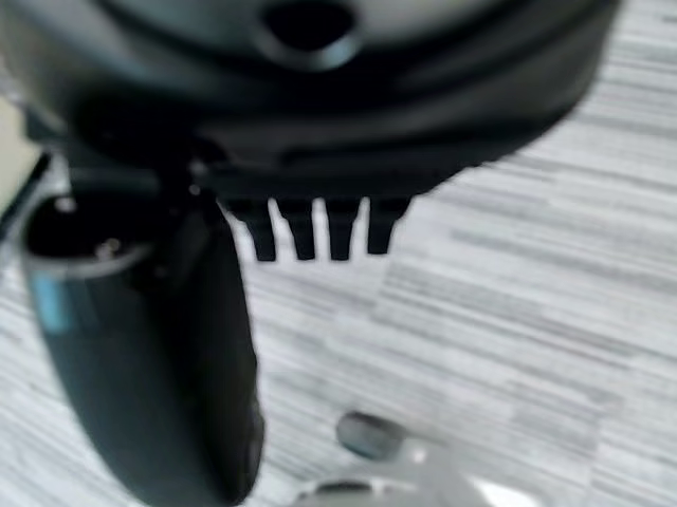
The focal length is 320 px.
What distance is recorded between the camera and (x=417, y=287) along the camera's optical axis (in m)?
0.585

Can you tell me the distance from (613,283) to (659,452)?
0.251 metres

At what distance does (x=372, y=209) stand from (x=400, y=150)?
50 mm

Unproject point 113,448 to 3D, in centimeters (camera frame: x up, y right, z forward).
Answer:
(-5.0, -6.0, 8.5)

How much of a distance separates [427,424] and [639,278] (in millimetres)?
416

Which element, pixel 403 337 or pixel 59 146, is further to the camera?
pixel 403 337

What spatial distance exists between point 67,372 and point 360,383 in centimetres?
53.1

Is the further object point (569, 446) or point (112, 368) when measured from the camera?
point (569, 446)

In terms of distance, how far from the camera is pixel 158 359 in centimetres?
7.7

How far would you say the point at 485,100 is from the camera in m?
0.053

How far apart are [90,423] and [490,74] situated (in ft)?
0.379

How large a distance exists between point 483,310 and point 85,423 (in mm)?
568

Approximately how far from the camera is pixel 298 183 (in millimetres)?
72

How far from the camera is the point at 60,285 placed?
0.205ft

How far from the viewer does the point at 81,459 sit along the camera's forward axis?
0.616 m

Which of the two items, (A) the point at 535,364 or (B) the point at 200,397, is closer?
(B) the point at 200,397

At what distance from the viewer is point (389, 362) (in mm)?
559

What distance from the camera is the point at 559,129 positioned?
61.1 cm

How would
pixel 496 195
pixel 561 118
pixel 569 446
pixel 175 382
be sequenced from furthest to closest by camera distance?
pixel 496 195 → pixel 569 446 → pixel 175 382 → pixel 561 118

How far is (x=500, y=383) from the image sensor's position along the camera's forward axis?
514mm

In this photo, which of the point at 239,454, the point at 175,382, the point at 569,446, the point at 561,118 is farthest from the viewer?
the point at 569,446

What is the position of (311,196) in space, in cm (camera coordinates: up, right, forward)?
(1.6, -0.7, 7.8)

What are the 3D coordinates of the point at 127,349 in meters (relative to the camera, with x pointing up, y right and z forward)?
(-0.019, -0.048, 0.072)
